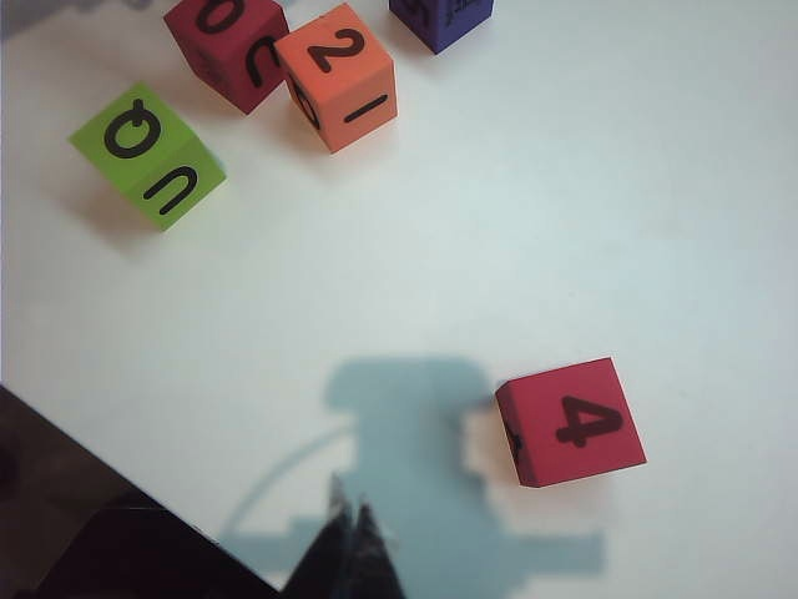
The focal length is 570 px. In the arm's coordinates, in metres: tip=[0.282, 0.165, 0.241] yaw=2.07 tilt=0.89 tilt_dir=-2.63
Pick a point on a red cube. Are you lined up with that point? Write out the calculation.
Red cube: at (569, 427)
Spot straight below the gripper: (399, 505)
Error right in the image: about 0.079 m
Error up in the image: about 0.036 m
Image right, in the arm's axes = (cos(yaw), sin(yaw)) = (cos(2.07), sin(2.07)) = (-0.479, 0.878)
Image up, in the arm's axes = (-sin(yaw), cos(yaw)) = (-0.878, -0.479)
Move = error right * image right + error up * image up = 0.079 * (-0.479, 0.878) + 0.036 * (-0.878, -0.479) = (-0.069, 0.052) m
Goal = tip + move = (0.282, 0.165) + (-0.069, 0.052) = (0.213, 0.217) m
Length of the move = sqrt((-0.069)^2 + 0.052^2) = 0.086 m
Lined up (within 0.02 m)? 0.086 >= 0.02, so no
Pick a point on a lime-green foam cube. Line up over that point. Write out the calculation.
Lime-green foam cube: at (147, 152)
Spot straight below the gripper: (399, 505)
Error right in the image: about -0.139 m
Error up in the image: about 0.177 m
Image right, in the arm's axes = (cos(yaw), sin(yaw)) = (cos(2.07), sin(2.07)) = (-0.479, 0.878)
Image up, in the arm's axes = (-sin(yaw), cos(yaw)) = (-0.878, -0.479)
Move = error right * image right + error up * image up = -0.139 * (-0.479, 0.878) + 0.177 * (-0.878, -0.479) = (-0.089, -0.207) m
Goal = tip + move = (0.282, 0.165) + (-0.089, -0.207) = (0.193, -0.042) m
Length of the move = sqrt((-0.089)^2 + (-0.207)^2) = 0.225 m
Lined up before the move (within 0.02 m)? 0.225 >= 0.02, so no
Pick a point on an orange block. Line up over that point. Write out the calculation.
Orange block: at (337, 65)
Spot straight below the gripper: (399, 505)
Error right in the image: about -0.039 m
Error up in the image: about 0.232 m
Image right, in the arm's axes = (cos(yaw), sin(yaw)) = (cos(2.07), sin(2.07)) = (-0.479, 0.878)
Image up, in the arm's axes = (-sin(yaw), cos(yaw)) = (-0.878, -0.479)
Move = error right * image right + error up * image up = -0.039 * (-0.479, 0.878) + 0.232 * (-0.878, -0.479) = (-0.185, -0.145) m
Goal = tip + move = (0.282, 0.165) + (-0.185, -0.145) = (0.097, 0.020) m
Length of the move = sqrt((-0.185)^2 + (-0.145)^2) = 0.235 m
Lined up before the move (within 0.02 m)? 0.235 >= 0.02, so no
